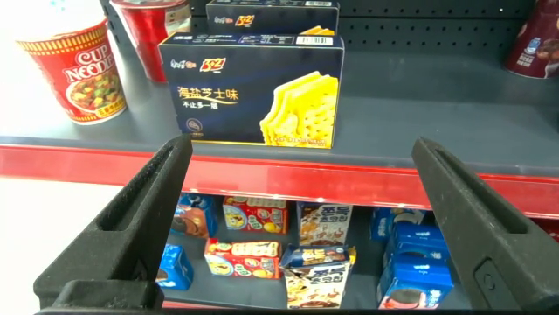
Of the spot at pixel [65, 291] and the spot at pixel [518, 76], which is a longer way from the camera? Reply in plain English.

Seen from the camera, of the spot at pixel [65, 291] and the spot at pixel [518, 76] the further one is the spot at pixel [518, 76].

Which has more distance from the camera: the spot at pixel [146, 13] or the spot at pixel [320, 270]? Reply in plain English.

Looking at the spot at pixel [320, 270] and the spot at pixel [146, 13], the one further back is the spot at pixel [320, 270].

What is the true 3D distance from the spot at pixel [146, 13] to the spot at pixel [82, 92] in meters? Reply in plain English.

Straight-line distance, the spot at pixel [146, 13] to the spot at pixel [82, 92]: 0.138 meters.

Could you figure out which of the spot at pixel [466, 192] and the spot at pixel [437, 65] is farther away? Reply in plain English.

Of the pair the spot at pixel [466, 192] and the spot at pixel [437, 65], the one farther out is the spot at pixel [437, 65].

What distance separates the spot at pixel [82, 92] from the camera in meters? Reply in plain English.

The spot at pixel [82, 92] has a depth from the camera of 0.332 meters.

For the log: distance between the spot at pixel [320, 270] and the spot at pixel [65, 291] in meters? Reply in plain English.

A string stretched from the spot at pixel [320, 270] to the spot at pixel [65, 291] would measure 0.496 meters.

How far is it from the spot at pixel [518, 76] over to the spot at pixel [437, 65] in meters? Reply in plain English.

The distance from the spot at pixel [518, 76] to the spot at pixel [437, 65] is 0.113 meters.

